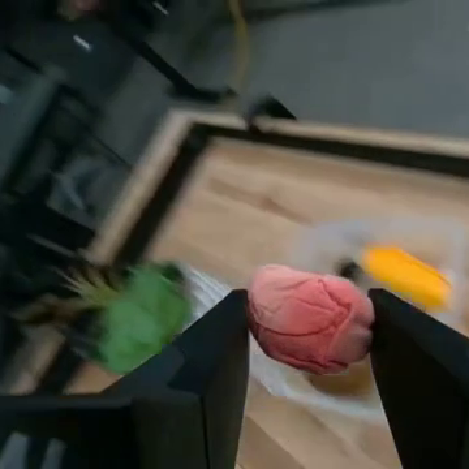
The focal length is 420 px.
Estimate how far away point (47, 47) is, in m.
3.366
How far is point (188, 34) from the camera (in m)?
3.340
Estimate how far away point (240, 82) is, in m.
2.529
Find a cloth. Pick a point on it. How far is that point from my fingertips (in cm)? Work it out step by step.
Where the fingertips would meet: at (314, 307), depth ≈ 10.9 cm
Cloth: at (310, 310), depth ≈ 9.5 cm
Ahead = object depth - fingertip depth = 9.5 - 10.9 = -1.4 cm
Right of the fingertips ≈ -0.2 cm
Down from the fingertips ≈ -0.2 cm
Distance = √(ahead² + right² + down²) = √((-1.4)² + (-0.2)² + (-0.2)²) = 1.4 cm
